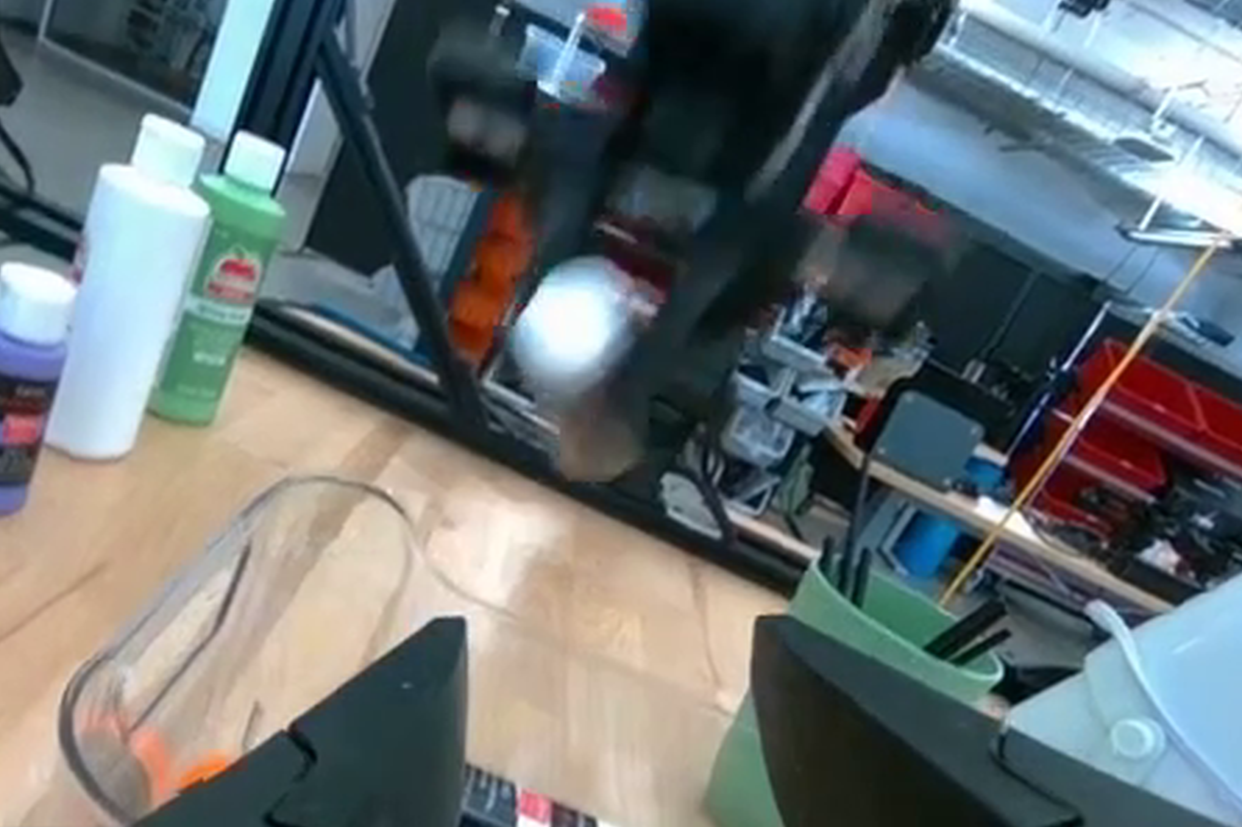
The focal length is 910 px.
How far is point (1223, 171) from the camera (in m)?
3.620
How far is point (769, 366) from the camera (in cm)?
209.1
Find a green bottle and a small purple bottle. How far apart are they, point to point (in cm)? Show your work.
Green bottle: at (240, 190), depth ≈ 47.9 cm
Small purple bottle: at (4, 394), depth ≈ 34.8 cm
Offset across the image ≈ 13.3 cm
Depth offset = 47.9 - 34.8 = 13.1 cm
Straight-line distance = sqrt(offset across the image^2 + depth offset^2) = sqrt(13.3^2 + 13.1^2) = 18.7 cm
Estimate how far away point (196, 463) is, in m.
0.489
